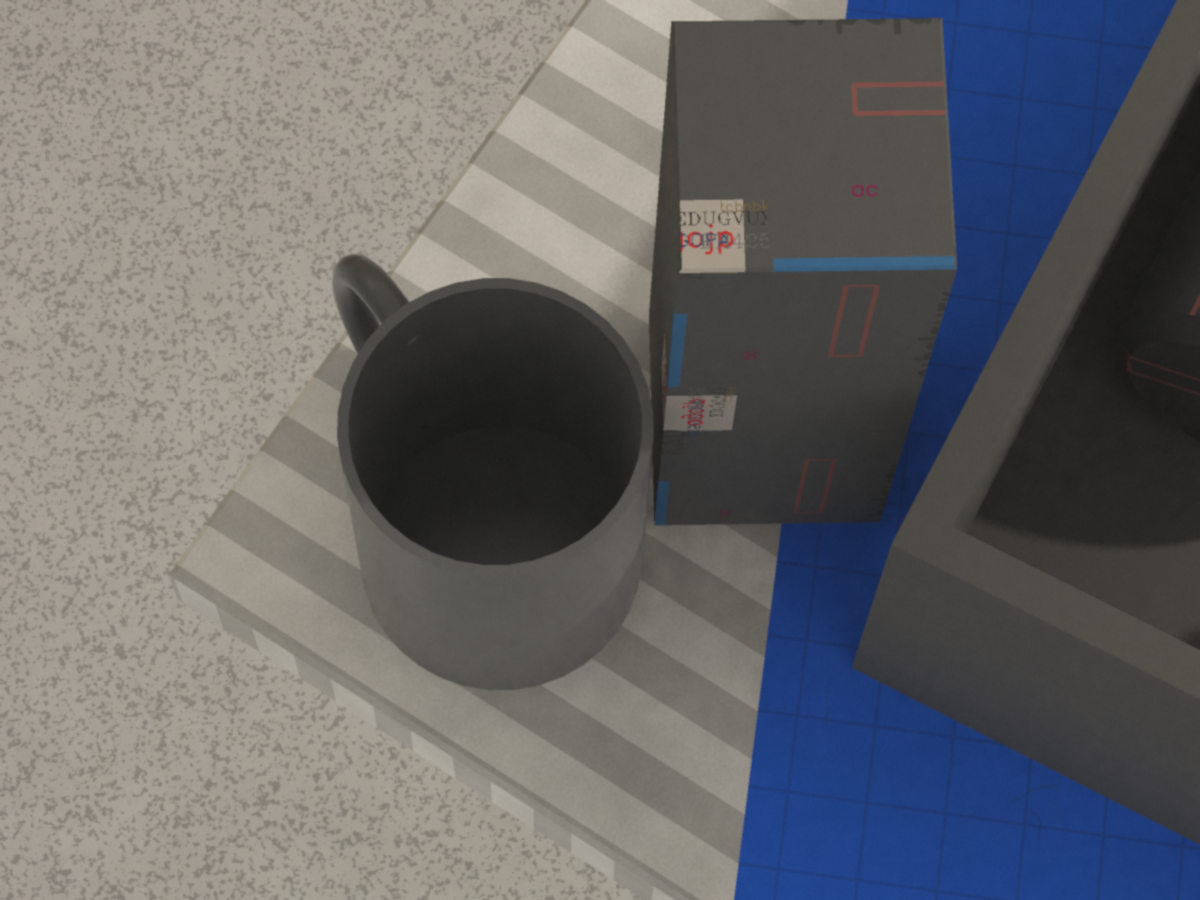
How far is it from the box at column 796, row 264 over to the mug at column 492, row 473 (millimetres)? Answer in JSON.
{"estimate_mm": 211}

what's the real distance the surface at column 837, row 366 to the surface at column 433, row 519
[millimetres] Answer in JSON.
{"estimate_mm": 169}

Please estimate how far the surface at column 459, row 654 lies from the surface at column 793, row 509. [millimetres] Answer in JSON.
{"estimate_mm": 110}

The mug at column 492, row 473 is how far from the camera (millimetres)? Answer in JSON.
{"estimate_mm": 988}

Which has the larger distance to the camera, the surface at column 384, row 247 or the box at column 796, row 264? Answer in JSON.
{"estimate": "surface at column 384, row 247"}

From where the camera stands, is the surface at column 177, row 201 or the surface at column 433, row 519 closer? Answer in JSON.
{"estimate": "surface at column 433, row 519"}

